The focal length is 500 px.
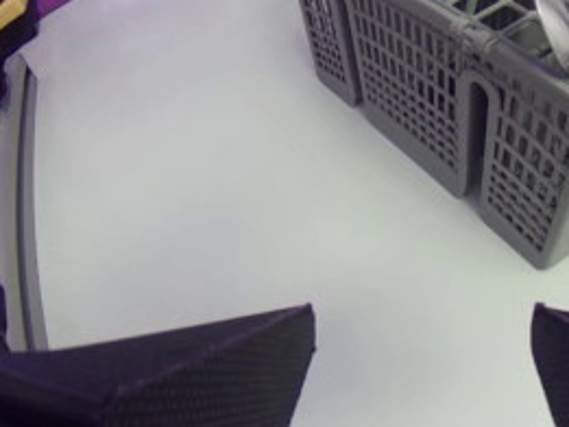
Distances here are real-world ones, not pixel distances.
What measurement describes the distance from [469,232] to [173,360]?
0.210 metres

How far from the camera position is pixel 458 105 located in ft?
0.657

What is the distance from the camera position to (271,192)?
29.6 centimetres

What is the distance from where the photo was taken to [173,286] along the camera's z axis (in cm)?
27.9

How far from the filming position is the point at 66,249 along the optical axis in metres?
0.320

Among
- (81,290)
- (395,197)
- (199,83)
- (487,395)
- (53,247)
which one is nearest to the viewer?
(487,395)

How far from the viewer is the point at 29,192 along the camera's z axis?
13.98 inches

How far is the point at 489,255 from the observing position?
23.5 centimetres

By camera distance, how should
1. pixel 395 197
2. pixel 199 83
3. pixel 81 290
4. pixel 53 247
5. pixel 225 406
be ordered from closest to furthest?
pixel 225 406, pixel 395 197, pixel 81 290, pixel 53 247, pixel 199 83

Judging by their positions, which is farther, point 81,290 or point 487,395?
point 81,290

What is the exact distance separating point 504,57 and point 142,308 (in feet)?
0.749

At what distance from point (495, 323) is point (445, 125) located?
98 mm

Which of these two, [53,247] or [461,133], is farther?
[53,247]

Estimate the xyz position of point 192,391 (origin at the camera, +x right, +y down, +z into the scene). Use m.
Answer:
(-0.015, 0.026, 0.070)

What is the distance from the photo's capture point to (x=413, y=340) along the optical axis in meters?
0.223

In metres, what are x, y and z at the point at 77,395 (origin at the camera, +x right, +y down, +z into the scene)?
(-0.026, 0.021, 0.053)

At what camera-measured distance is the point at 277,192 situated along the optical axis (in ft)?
0.966

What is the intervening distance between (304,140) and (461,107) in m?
0.130

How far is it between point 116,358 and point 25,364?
14 mm

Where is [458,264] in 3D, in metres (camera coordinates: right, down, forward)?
(0.087, 0.026, 0.237)

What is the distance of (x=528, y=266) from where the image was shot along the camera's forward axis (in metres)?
0.225

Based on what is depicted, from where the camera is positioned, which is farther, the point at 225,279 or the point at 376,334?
the point at 225,279

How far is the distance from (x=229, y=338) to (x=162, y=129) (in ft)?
0.980
